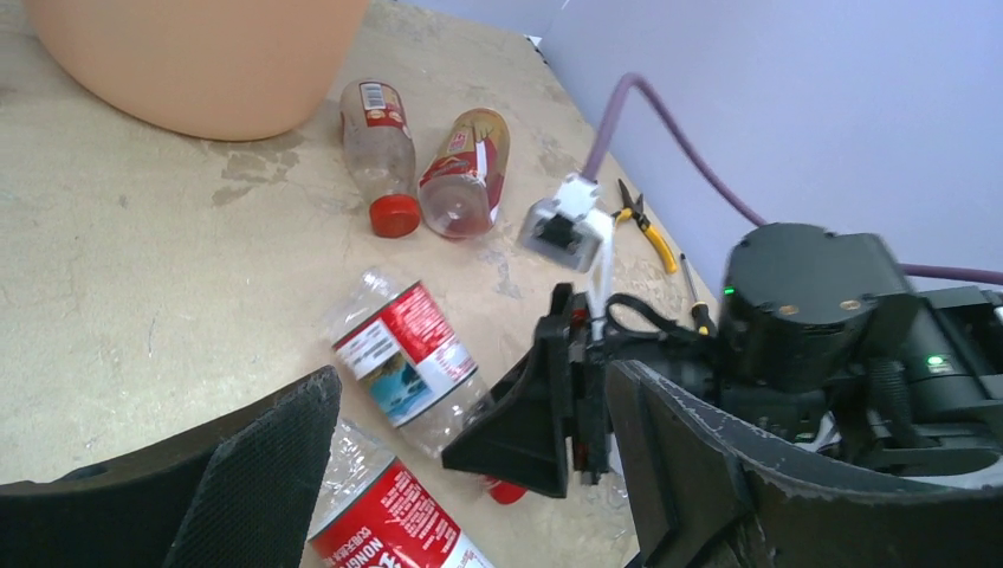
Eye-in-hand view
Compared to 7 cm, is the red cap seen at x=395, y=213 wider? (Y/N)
N

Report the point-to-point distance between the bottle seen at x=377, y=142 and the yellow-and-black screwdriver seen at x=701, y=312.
43.5 cm

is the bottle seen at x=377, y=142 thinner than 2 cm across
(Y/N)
N

